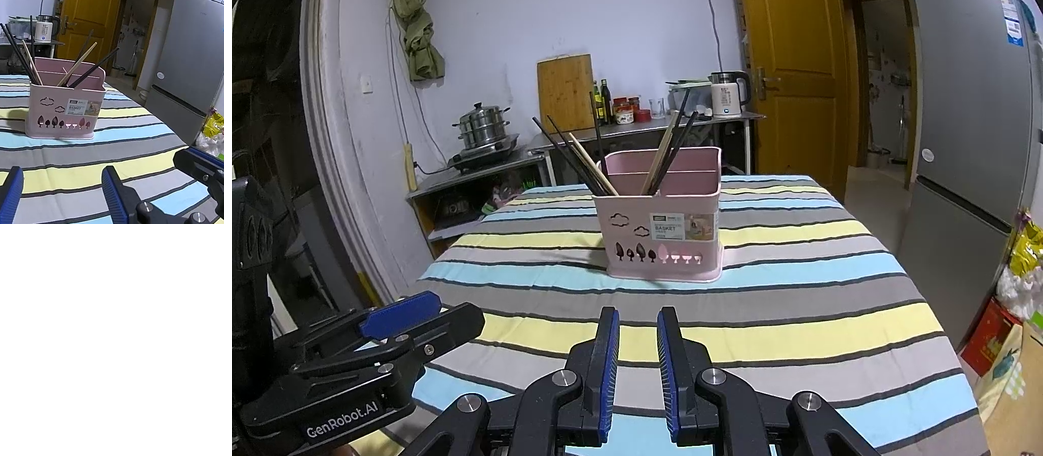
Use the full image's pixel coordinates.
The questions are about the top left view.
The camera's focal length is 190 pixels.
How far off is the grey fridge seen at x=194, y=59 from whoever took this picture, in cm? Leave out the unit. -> 117.4
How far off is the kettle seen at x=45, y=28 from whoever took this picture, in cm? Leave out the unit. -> 135.4
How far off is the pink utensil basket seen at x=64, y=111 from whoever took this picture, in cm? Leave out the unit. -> 34.2
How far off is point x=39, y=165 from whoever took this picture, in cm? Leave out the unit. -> 27.8
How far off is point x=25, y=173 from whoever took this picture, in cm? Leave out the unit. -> 25.2
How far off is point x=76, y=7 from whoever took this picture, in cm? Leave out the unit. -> 160.0
